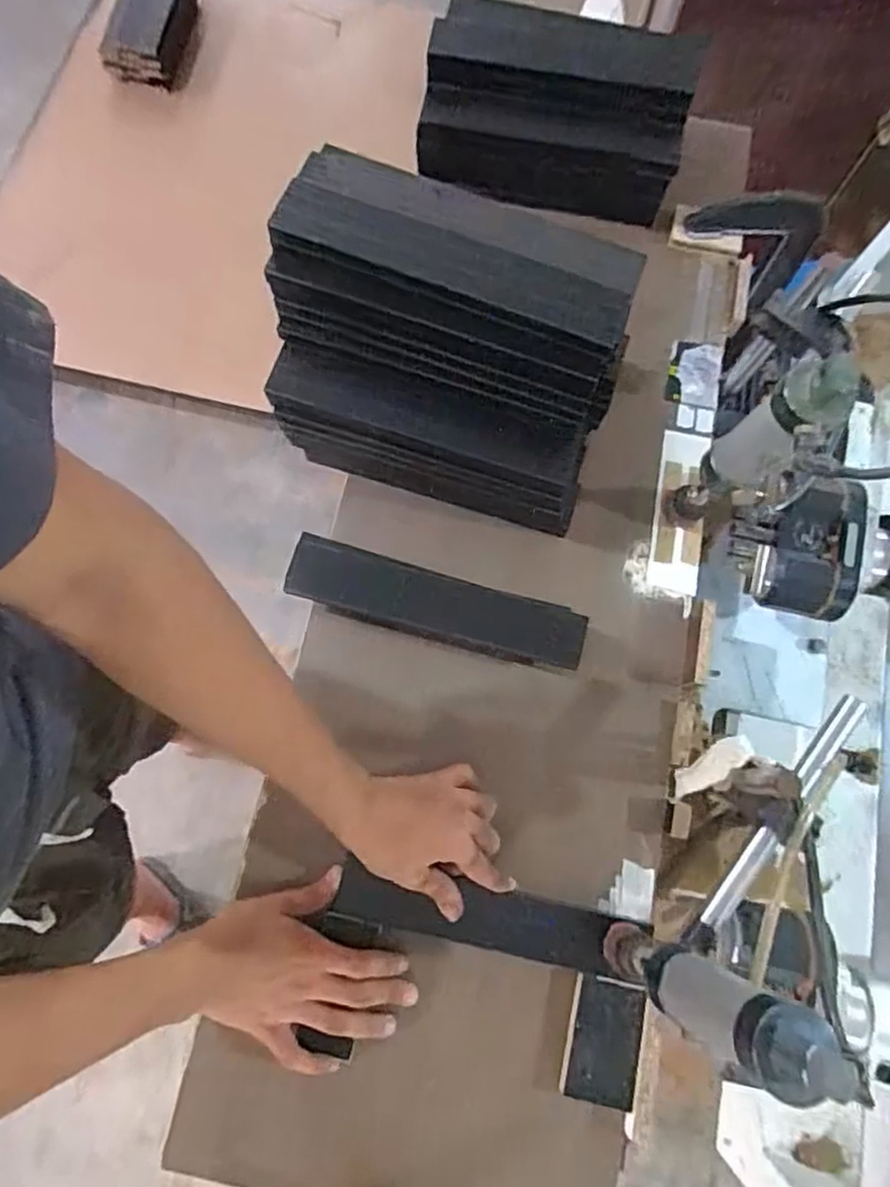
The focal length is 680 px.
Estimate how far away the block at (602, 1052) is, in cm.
58.8
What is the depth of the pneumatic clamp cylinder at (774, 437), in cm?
55.7
